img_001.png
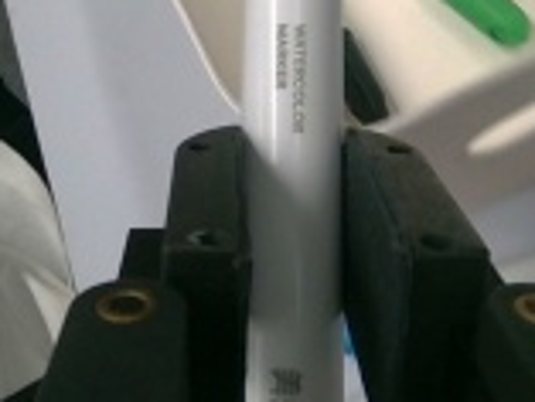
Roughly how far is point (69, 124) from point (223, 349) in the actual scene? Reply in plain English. roughly 324 millimeters
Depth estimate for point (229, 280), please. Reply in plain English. Point (229, 280) sits about 74 millimeters away.
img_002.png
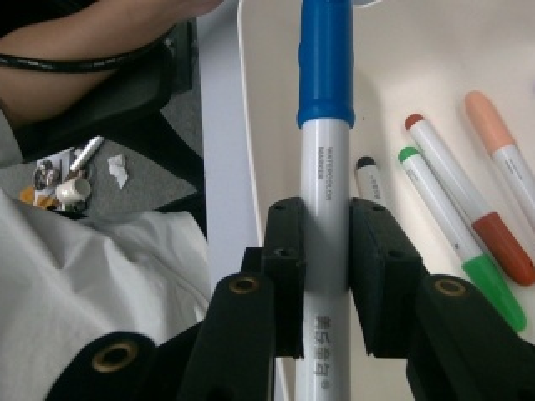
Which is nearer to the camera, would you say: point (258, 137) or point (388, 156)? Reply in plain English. point (258, 137)
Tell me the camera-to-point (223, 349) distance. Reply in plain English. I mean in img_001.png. Maybe 76 millimeters.
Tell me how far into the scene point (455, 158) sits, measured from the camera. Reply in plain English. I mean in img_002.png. Roughly 243 millimeters from the viewpoint.
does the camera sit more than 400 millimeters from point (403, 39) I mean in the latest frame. no
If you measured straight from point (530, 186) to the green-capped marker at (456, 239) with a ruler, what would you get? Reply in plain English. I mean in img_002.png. Close to 54 millimeters.
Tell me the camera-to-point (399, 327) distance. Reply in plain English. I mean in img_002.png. Looks like 72 millimeters.
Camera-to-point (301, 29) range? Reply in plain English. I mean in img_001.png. Approximately 99 millimeters.
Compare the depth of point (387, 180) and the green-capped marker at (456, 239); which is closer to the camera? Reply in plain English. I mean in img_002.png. Going with the green-capped marker at (456, 239).
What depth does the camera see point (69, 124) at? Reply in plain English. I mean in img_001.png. Roughly 379 millimeters.
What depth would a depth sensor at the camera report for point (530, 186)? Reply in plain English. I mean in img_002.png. I'd estimate 211 millimeters.
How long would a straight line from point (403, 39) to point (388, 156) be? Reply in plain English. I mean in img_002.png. Close to 82 millimeters.
